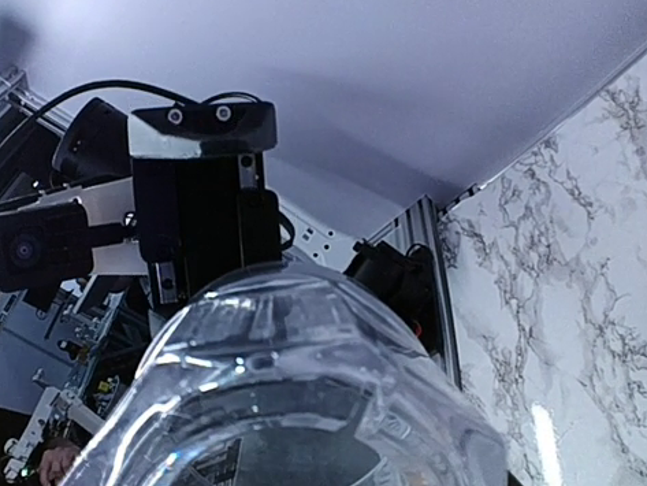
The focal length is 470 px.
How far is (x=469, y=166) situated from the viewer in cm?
77.6

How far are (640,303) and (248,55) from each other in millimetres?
605

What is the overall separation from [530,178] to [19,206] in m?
0.633

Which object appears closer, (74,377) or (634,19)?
(634,19)

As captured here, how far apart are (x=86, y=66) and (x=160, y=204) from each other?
2.058ft

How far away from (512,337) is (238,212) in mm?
424

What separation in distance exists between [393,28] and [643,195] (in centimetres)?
39.6

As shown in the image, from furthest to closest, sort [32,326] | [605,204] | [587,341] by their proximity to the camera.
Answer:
[32,326]
[605,204]
[587,341]

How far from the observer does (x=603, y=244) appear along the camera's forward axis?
0.481 m

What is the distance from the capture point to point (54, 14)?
602 millimetres

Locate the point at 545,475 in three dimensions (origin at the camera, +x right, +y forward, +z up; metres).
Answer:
(0.224, 0.396, -0.228)

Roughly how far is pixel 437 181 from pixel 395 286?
9.87 inches

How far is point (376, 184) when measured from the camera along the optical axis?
82.5 cm

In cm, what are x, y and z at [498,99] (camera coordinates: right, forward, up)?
(27.6, 67.9, 21.9)

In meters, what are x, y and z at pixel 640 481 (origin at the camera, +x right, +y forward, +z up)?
(0.283, 0.315, -0.207)

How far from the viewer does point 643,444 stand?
333mm

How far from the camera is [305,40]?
0.636 meters

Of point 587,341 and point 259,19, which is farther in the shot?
point 259,19

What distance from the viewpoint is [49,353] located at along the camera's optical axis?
3073 millimetres

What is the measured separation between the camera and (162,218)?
0.683 feet

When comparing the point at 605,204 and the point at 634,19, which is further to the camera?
the point at 634,19

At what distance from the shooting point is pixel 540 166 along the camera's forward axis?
62.7 centimetres

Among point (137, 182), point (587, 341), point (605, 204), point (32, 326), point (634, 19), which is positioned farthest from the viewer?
point (32, 326)
